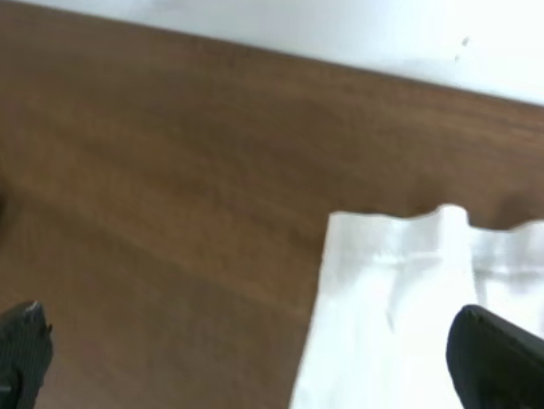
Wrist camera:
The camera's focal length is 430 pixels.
Left or right of the claw is the white cloth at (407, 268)? -> right
From the tips of the fingers, how far forward along the approach axis is the white cloth? Measure in centimeters. -> 7.9 cm
